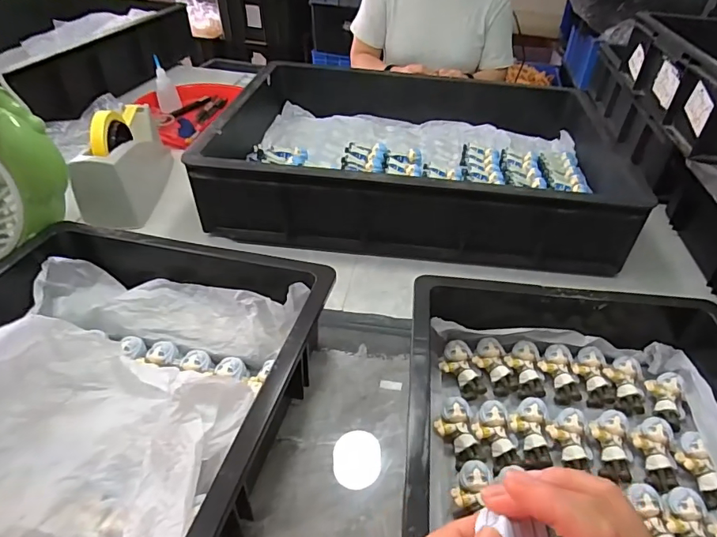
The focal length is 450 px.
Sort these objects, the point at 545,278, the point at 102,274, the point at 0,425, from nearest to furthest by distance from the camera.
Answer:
the point at 0,425 < the point at 102,274 < the point at 545,278

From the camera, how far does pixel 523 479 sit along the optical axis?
189 mm

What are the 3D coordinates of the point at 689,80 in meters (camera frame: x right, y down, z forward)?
(0.469, -0.267, 0.598)

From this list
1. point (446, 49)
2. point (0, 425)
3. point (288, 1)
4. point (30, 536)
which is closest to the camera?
point (30, 536)

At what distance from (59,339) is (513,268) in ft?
1.663

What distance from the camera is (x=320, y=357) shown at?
0.491 meters

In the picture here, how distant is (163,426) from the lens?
356 millimetres

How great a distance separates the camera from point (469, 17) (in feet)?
3.606

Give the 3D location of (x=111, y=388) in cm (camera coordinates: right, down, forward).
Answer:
(-21.3, 10.5, 42.1)

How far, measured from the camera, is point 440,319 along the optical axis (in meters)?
0.439

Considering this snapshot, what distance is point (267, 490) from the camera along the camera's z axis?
1.261 ft

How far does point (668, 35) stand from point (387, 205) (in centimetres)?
53.5

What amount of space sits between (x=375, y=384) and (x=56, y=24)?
1.299 m

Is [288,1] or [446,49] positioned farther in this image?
[288,1]

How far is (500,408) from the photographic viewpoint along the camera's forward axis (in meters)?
0.409

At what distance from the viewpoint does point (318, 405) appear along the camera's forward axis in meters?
0.448

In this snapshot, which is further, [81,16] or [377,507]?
[81,16]

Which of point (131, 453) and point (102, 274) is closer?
point (131, 453)

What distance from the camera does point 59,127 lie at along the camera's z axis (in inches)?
32.58

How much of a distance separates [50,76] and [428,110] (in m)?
0.673

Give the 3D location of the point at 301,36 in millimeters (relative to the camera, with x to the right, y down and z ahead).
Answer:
(-287, -1210, 2411)

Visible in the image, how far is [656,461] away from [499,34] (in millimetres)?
1072

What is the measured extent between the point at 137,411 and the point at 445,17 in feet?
3.570
